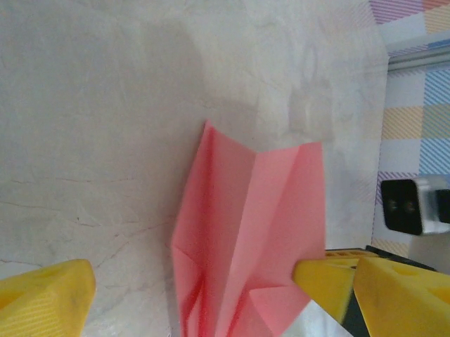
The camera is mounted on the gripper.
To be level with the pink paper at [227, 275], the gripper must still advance 7 cm.
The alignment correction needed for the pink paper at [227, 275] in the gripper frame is 0 cm to the right and 8 cm down.
